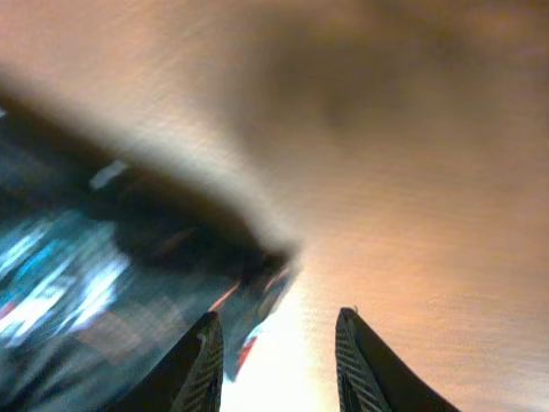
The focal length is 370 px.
From where this photo was taken, how far away is the surface at x=21, y=295?
A) 31 centimeters
B) 15 centimeters
-> B) 15 centimeters
The surface at x=23, y=81 is how far from the camera?
A) 14 centimeters
B) 25 centimeters
-> A) 14 centimeters
What's farther from the viewpoint: the surface at x=160, y=262 or the surface at x=539, y=319?
A) the surface at x=539, y=319
B) the surface at x=160, y=262
-> A) the surface at x=539, y=319
How far back from the lens is the surface at x=255, y=351?
A) 26 centimeters
B) 7 centimeters
C) 17 centimeters
D) 11 centimeters
-> C) 17 centimeters
The surface at x=103, y=60 and the surface at x=539, y=319: distance?
A) 37 centimeters
B) 23 centimeters
C) 14 centimeters
-> B) 23 centimeters
is the camera less than 19 centimeters away from the surface at x=103, y=60
A) No
B) Yes
-> B) Yes
Estimate the distance from the camera to the surface at x=157, y=66.
A) 14 centimeters
B) 10 centimeters
-> A) 14 centimeters
